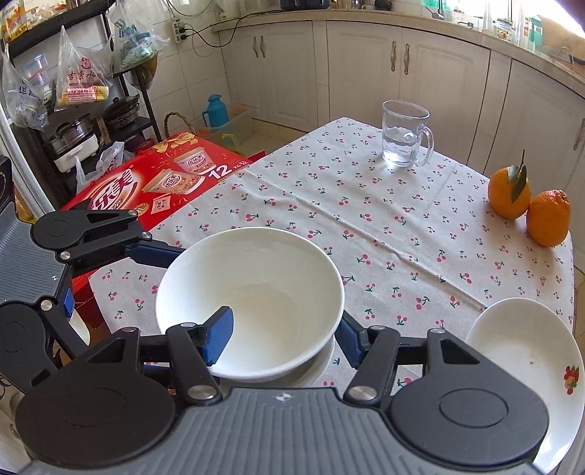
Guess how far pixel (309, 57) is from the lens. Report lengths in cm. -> 112.4
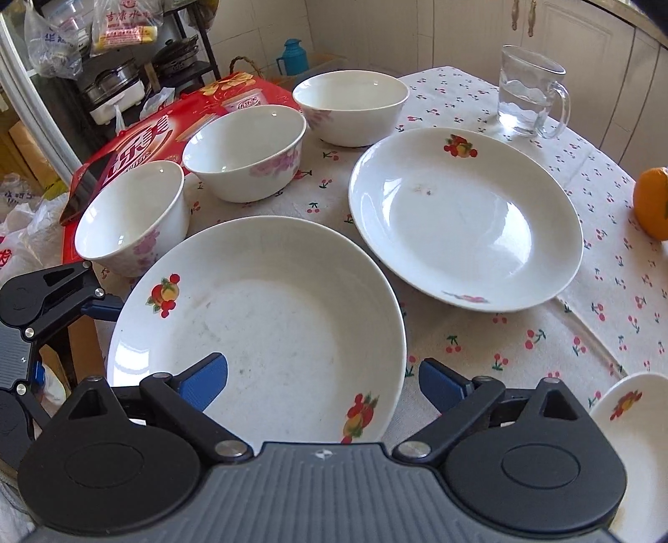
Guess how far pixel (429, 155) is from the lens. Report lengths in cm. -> 24.7
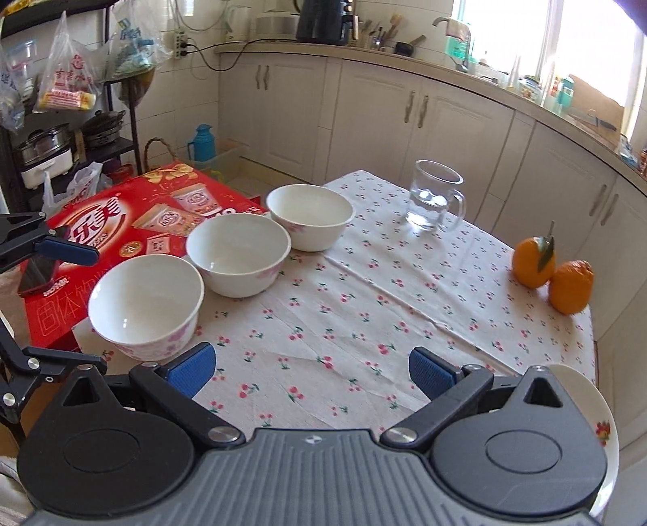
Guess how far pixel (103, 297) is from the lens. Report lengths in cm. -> 23.4
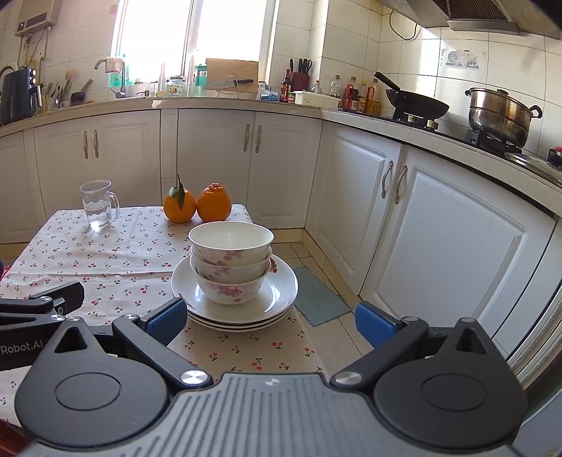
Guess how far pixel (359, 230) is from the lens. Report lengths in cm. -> 107.9
